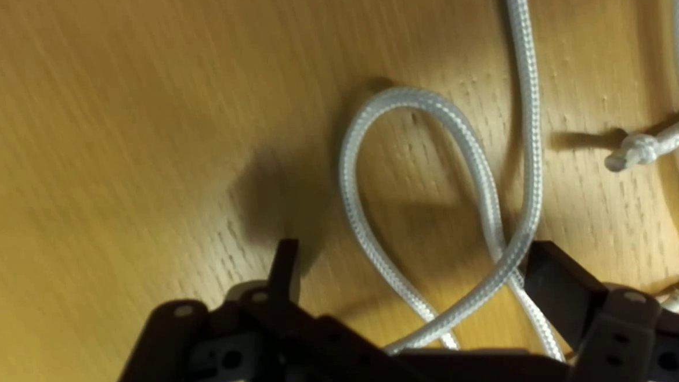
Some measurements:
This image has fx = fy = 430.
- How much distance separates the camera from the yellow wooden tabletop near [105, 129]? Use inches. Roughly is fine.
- 6in
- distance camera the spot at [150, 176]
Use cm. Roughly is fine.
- 16cm
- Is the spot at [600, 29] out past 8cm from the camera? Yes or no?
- yes
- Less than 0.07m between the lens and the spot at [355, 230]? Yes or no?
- no
